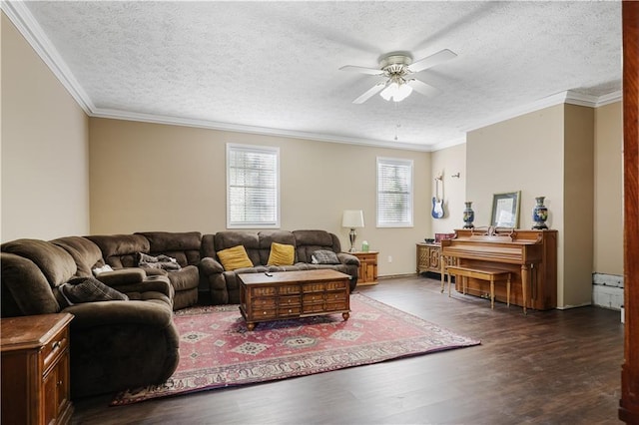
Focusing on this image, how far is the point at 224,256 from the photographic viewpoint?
5.27 metres

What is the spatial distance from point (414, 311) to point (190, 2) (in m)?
4.01

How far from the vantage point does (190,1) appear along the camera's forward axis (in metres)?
2.52

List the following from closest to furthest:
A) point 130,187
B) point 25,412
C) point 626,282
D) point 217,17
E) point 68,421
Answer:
point 626,282
point 25,412
point 68,421
point 217,17
point 130,187

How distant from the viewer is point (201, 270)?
5094mm

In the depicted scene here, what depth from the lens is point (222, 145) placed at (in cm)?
583

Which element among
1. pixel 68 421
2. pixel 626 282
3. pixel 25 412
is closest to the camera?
pixel 626 282

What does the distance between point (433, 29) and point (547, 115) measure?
9.19 ft

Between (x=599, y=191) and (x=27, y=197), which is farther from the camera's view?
(x=599, y=191)

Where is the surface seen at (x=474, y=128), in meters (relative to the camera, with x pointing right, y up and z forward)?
(2.60, 1.41, 5.80)

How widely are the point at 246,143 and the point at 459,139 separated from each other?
4.06 m

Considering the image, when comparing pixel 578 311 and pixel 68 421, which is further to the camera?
pixel 578 311

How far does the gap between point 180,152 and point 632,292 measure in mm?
5795

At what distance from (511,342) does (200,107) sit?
4.76 metres

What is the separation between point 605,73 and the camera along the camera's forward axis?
3826 millimetres

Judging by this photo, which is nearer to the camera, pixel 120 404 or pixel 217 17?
pixel 120 404

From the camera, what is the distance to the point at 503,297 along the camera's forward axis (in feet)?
16.4

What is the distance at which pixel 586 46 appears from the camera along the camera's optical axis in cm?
320

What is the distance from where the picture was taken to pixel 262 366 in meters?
2.76

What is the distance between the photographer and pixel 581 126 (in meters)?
4.63

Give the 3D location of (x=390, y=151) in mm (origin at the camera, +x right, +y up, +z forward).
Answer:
(1490, 1282, 7227)

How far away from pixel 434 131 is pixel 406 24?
3681mm

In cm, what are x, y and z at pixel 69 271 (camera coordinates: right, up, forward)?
(-194, -46, 269)
